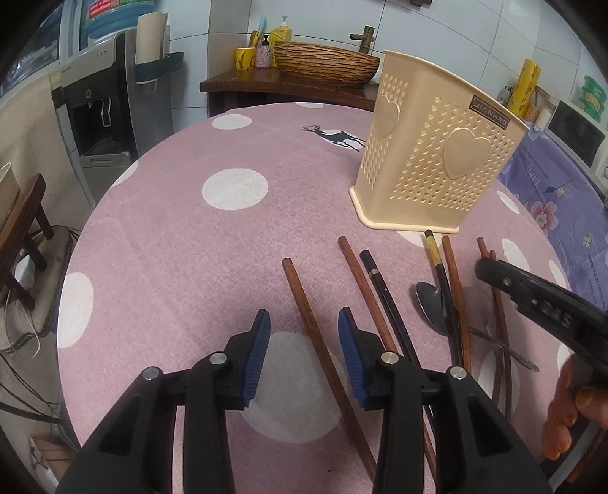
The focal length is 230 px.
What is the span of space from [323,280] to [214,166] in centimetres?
18.3

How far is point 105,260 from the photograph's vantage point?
146 millimetres

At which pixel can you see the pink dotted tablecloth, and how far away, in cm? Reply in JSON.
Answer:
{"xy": [190, 243], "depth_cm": 17.1}

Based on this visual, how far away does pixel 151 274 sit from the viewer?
148 millimetres

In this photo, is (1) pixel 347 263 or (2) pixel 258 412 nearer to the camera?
(2) pixel 258 412

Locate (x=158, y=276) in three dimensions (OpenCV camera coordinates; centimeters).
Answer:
(-10.9, 1.6, 14.9)

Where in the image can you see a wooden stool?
[22,228]

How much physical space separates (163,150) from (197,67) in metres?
0.60

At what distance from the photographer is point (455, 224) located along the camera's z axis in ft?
0.72

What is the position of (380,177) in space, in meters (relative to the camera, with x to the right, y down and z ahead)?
(0.061, -0.062, 0.173)

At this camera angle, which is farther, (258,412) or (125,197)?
(125,197)

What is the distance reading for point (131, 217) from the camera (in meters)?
0.18

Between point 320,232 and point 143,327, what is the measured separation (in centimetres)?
15.8

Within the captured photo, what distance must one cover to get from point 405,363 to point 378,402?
1.7 cm

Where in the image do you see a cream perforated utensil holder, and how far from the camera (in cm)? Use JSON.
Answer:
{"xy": [433, 159], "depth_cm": 15.0}

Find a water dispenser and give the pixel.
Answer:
(95, 110)

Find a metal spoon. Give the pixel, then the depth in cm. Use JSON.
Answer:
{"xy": [431, 300], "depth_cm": 15.8}

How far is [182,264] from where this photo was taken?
0.16 meters

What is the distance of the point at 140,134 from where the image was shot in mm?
546

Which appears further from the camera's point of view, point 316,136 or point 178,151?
point 316,136

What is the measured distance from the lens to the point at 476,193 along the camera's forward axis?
182mm

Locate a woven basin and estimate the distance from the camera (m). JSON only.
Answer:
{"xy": [323, 62], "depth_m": 0.522}

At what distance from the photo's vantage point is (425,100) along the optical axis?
110 millimetres
